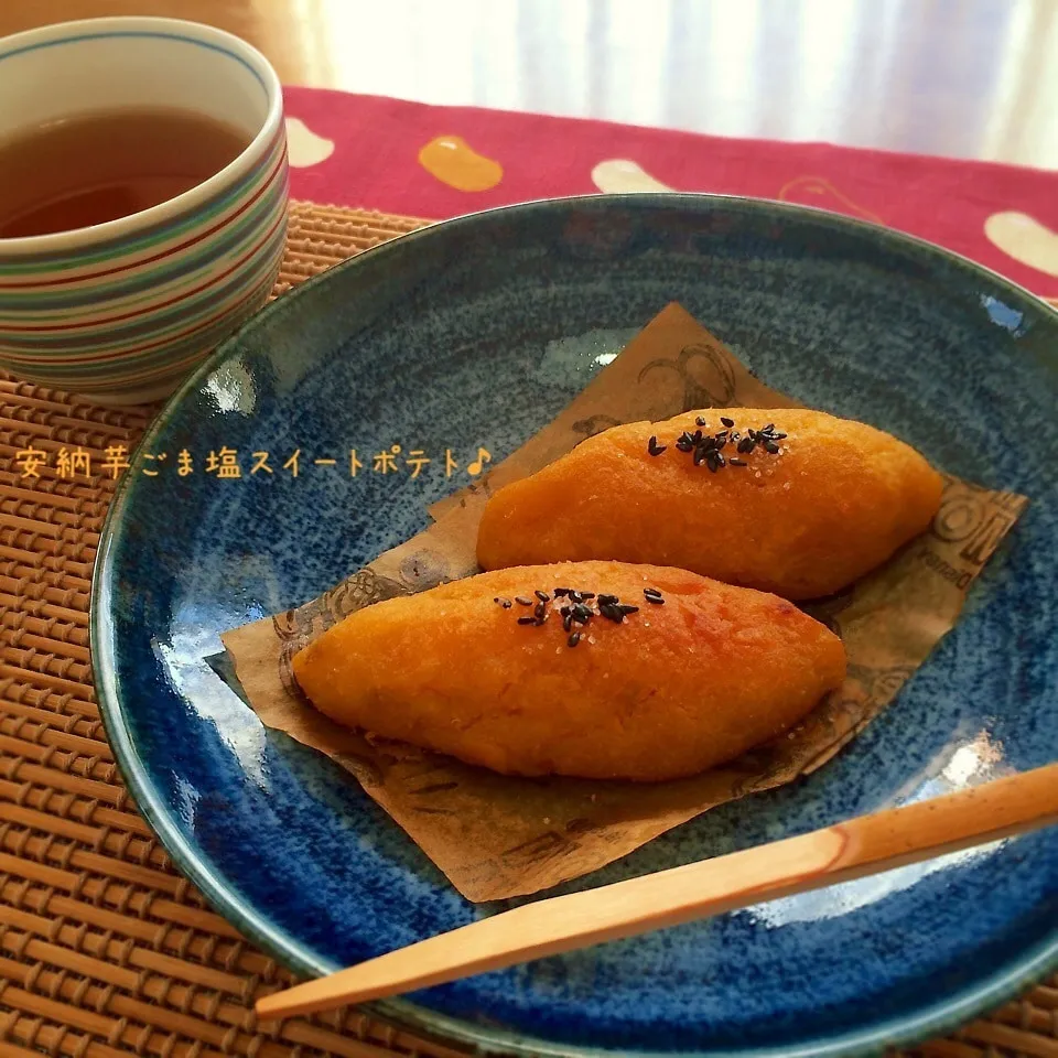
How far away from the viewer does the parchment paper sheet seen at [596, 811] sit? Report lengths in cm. 24.8 cm
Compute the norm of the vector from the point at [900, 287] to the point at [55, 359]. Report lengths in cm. 16.1 cm
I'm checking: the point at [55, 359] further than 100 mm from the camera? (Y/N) Y
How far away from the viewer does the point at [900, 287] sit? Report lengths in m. 0.291 m
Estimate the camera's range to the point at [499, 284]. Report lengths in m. 0.305 m
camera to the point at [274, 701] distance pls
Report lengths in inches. 10.1 in
